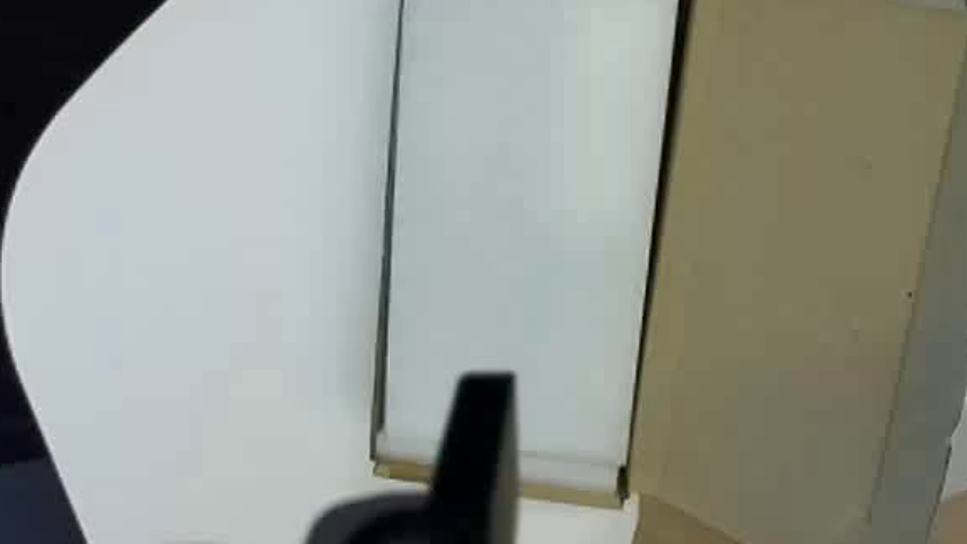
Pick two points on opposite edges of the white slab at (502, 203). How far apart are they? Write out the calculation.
Real size ≈ 12.0 cm
Edges: (385, 188), (653, 223)
Apparent size = sqrt((653 - 385)^2 + (223 - 188)^2) = 270 px
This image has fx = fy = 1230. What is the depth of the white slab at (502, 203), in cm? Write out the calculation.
Depth = focal length * real size / apparent size = 1230 * 12.0 / 270 = 54.7 cm
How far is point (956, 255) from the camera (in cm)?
44.1
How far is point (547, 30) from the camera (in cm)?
52.0
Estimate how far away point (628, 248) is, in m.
0.549
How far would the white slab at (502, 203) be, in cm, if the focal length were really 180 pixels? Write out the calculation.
Depth = focal length * real size / apparent size = 180 * 12.0 / 270 = 8.0 cm
